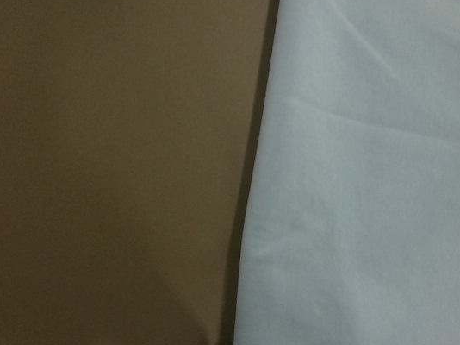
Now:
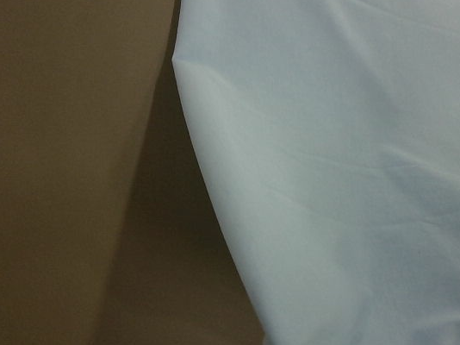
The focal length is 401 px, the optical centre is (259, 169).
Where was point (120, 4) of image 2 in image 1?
out of view
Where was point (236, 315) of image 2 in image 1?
out of view
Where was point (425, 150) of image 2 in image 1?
out of view
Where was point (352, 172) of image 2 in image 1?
out of view
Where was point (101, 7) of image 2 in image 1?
out of view
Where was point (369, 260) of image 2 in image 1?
out of view
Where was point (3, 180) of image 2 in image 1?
out of view
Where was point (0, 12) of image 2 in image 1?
out of view
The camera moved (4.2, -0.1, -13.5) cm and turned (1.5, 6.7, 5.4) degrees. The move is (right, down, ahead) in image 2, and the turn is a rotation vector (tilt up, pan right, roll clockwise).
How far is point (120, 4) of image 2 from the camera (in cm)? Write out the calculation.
Same point in image 1: out of view, so can't triangulate
Depth ~ 31.1 cm
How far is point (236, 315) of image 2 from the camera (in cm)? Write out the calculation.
Same point in image 1: out of view, so can't triangulate
Depth ~ 29.9 cm
